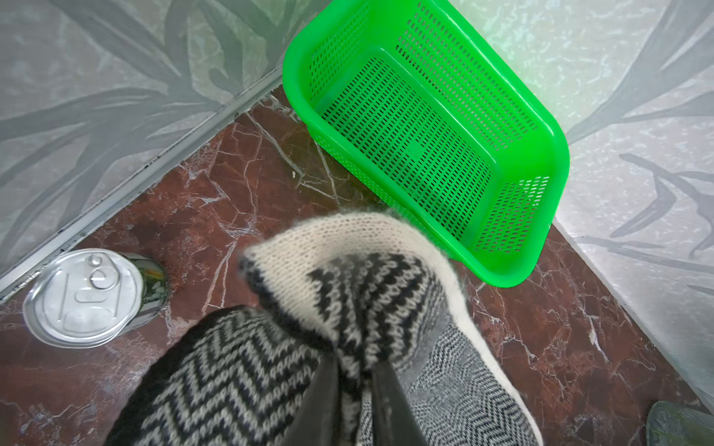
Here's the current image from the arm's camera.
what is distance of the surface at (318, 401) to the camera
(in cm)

Maybe 6.8cm.

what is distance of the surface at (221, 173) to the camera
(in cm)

Maybe 30.7cm.

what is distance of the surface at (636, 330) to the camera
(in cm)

Maybe 50.7cm.

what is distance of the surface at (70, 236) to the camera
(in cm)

Maybe 27.6cm.

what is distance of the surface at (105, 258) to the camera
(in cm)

Maybe 21.2cm.

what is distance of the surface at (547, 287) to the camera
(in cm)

Maybe 44.7cm.

